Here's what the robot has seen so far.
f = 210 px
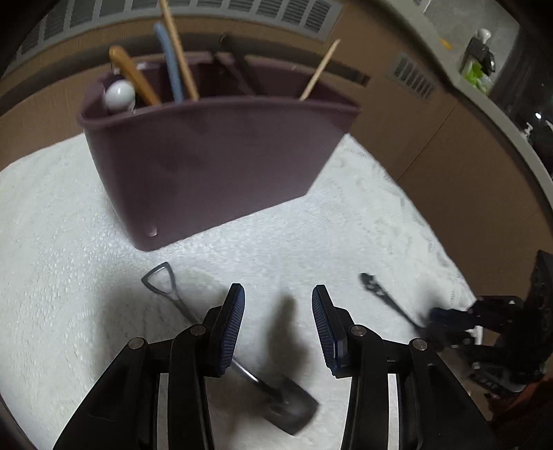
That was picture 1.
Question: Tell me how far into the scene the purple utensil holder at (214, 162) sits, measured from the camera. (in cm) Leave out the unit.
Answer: 12

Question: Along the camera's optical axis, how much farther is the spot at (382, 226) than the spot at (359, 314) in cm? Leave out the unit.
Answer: 6

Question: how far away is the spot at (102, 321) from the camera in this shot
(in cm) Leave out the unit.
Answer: 11

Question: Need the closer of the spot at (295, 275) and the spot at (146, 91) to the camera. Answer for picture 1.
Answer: spot at (146, 91)

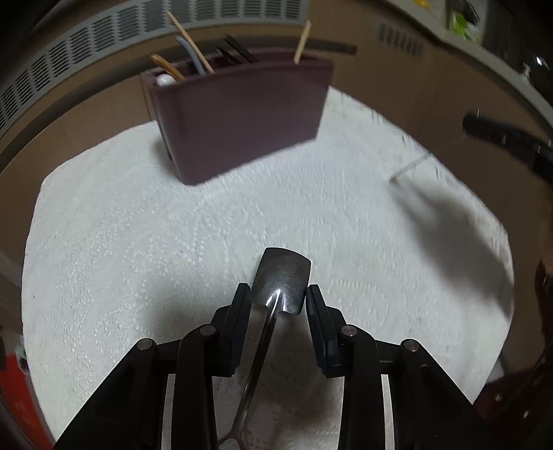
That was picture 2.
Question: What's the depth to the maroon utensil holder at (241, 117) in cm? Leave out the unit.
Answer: 19

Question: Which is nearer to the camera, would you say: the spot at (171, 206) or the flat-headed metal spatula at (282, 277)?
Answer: flat-headed metal spatula at (282, 277)

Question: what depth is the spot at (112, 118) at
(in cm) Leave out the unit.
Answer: 24

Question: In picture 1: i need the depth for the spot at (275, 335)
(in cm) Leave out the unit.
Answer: 15

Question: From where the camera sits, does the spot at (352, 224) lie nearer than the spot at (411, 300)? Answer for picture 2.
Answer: nope

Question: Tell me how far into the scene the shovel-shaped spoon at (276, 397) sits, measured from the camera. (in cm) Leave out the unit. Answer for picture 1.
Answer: 12

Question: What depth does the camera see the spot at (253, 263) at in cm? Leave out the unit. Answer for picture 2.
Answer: 17

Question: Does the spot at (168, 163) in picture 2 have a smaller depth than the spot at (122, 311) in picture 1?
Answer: nope

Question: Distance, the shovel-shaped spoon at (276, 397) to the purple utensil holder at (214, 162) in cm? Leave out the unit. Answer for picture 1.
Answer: 17

